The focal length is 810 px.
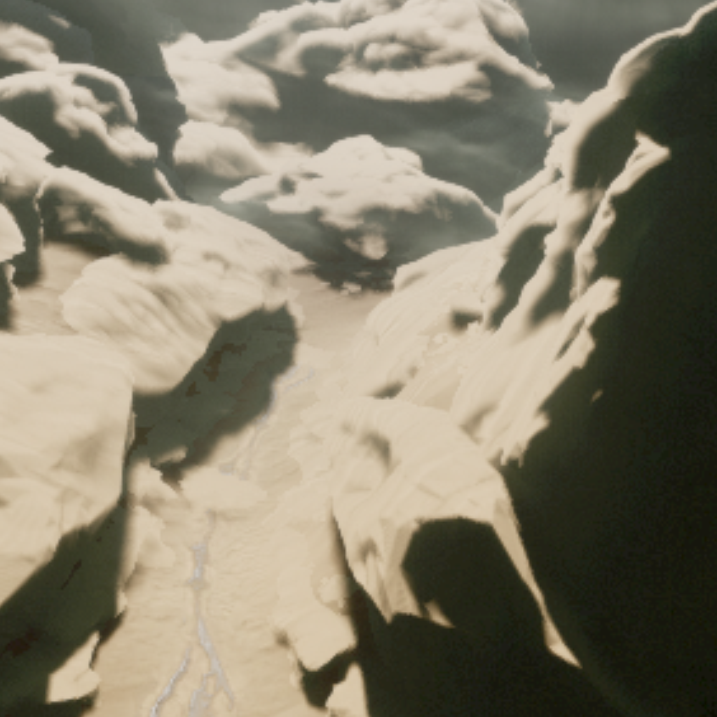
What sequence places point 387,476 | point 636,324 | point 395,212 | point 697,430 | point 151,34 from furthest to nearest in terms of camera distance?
point 151,34 > point 395,212 > point 387,476 > point 636,324 > point 697,430

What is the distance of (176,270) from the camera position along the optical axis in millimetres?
35133

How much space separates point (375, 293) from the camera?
49592mm

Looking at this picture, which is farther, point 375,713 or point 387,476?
point 387,476

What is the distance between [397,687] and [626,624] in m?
6.00

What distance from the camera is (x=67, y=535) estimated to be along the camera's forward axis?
21711 millimetres

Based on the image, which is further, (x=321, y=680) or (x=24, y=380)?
(x=24, y=380)

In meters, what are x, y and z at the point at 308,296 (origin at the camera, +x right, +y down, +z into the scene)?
(-2.65, -3.97, 48.31)

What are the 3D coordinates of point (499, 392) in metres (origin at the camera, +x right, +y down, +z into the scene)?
(4.01, 0.81, 22.77)

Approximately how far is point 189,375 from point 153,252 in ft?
19.4

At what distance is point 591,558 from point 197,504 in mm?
13876

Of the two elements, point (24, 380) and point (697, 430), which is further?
point (24, 380)

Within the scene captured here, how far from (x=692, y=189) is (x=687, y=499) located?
674cm

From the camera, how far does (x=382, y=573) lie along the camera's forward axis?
807 inches

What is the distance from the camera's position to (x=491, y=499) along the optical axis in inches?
781

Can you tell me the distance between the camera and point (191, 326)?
33.7m

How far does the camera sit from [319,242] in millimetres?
54023

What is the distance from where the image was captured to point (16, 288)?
28717 millimetres

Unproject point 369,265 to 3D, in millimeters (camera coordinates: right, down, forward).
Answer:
(937, -6188, 51757)

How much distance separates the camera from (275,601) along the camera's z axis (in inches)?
956

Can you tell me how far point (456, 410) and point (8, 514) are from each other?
11.3m

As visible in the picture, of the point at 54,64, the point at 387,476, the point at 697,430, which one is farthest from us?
the point at 54,64

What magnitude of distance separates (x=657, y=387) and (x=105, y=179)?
3426 centimetres
